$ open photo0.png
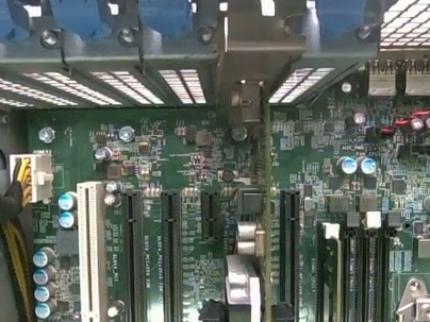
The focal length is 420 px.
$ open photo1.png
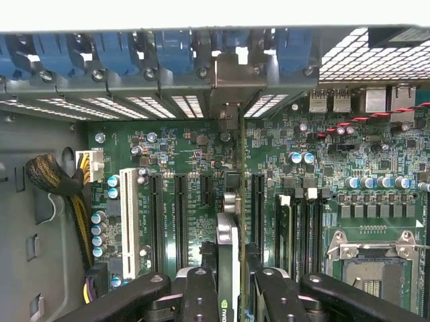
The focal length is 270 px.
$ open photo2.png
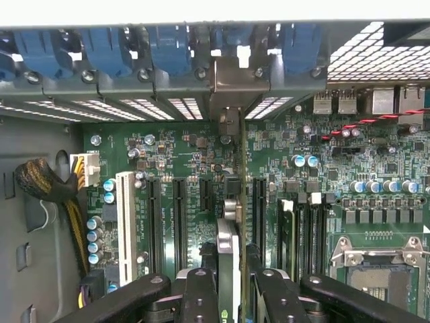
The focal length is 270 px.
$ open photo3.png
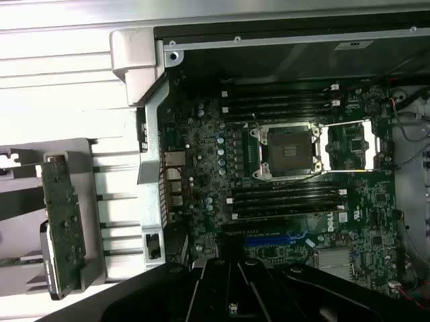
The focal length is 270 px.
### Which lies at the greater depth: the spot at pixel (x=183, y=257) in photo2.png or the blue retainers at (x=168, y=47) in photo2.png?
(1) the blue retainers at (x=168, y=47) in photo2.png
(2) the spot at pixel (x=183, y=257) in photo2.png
2

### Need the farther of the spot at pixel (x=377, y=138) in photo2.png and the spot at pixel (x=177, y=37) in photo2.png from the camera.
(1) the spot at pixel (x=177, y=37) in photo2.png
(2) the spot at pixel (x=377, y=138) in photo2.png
2

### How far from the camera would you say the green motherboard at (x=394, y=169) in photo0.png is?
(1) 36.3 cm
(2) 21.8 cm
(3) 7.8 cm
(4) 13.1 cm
2

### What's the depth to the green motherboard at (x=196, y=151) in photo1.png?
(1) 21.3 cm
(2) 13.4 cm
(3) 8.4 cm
1

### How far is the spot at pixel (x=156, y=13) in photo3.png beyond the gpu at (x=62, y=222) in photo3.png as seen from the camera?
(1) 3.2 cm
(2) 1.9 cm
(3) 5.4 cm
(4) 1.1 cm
3

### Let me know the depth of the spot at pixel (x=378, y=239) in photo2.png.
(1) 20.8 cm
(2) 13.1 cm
1

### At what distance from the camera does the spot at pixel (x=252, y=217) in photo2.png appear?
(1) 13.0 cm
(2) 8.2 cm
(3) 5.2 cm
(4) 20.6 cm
4

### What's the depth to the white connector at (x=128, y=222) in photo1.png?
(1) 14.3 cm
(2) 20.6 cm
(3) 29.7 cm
2

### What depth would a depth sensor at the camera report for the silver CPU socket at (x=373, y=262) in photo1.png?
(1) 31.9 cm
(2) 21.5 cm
2

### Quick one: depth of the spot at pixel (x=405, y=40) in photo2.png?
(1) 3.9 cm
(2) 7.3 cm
2

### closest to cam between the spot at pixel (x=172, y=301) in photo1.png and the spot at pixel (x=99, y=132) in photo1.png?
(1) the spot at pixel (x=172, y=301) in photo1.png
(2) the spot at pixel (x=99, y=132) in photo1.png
1

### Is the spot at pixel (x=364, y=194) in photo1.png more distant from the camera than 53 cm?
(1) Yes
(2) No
2

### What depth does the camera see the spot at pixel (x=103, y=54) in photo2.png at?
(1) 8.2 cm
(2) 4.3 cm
1

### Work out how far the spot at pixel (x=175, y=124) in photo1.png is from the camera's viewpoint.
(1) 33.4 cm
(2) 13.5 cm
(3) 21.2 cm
3

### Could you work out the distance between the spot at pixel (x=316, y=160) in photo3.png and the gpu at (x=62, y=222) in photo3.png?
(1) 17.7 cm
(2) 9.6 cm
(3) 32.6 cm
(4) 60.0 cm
3

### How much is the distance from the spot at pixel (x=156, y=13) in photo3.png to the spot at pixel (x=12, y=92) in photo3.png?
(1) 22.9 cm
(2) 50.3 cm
1

